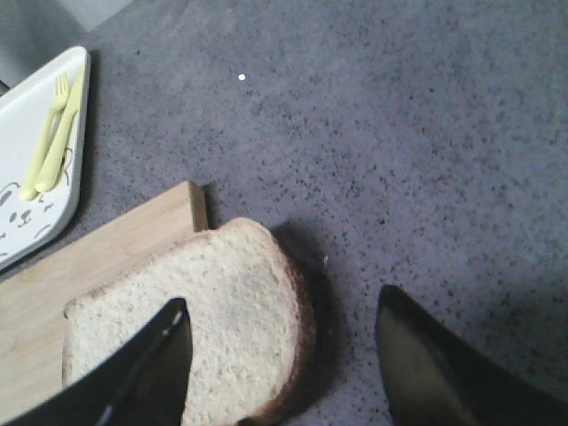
Q1. Could you estimate how far point (39, 265) is from the camera?
A1. 0.333 m

Q2. Camera distance of point (433, 161)?
A2. 0.234 m

Q3. Estimate depth: point (260, 282).
A3. 0.211 m

Q4. From the camera, how far is point (159, 417)?
A4. 0.089 m

